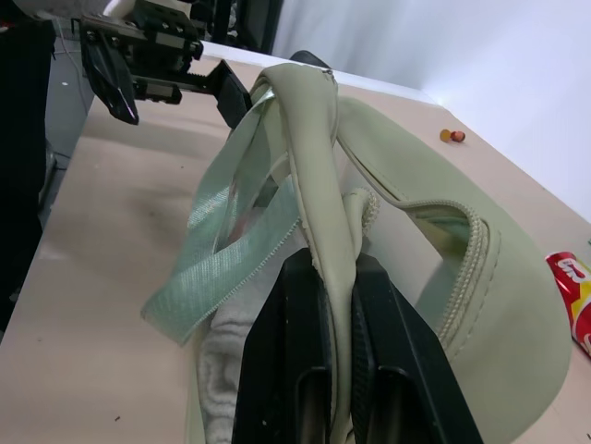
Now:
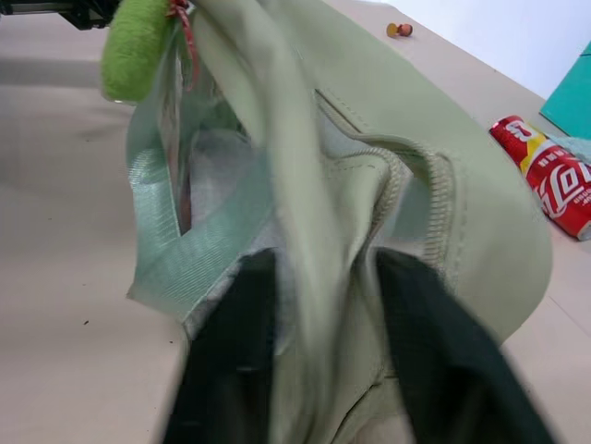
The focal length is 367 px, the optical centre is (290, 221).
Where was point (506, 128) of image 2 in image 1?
[558, 264]
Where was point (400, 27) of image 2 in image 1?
[453, 133]
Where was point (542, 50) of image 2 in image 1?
out of view
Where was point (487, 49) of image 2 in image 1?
[537, 167]
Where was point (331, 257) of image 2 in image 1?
moved
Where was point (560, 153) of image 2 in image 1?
out of view
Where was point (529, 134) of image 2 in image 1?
[583, 276]
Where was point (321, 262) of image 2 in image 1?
moved
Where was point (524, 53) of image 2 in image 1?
[576, 178]
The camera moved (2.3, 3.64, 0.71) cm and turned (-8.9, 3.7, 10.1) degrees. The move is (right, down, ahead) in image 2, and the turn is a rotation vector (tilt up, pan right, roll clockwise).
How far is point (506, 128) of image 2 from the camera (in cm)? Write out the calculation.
Match in image 1: (558, 264)
Lens distortion: small
With the camera's turn undone = (558, 264) rotated by (8.9, -3.7, -10.1) degrees = (523, 163)
Disparity in y = 163 - 128 = 35 px
Pixels from centre = 163 - 221 = -58 px
Depth = (focal length · move down - pixels from centre · move ahead) / disparity = (367 · 3.64 - (-58) · 0.71) / 35 = (1335.88 - (-41.18)) / 35 = 1377.06 / 35 = 39.3 cm
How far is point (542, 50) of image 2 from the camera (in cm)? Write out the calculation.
Match in image 1: out of view, so can't triangulate
Estimated depth ≈ 60.6 cm
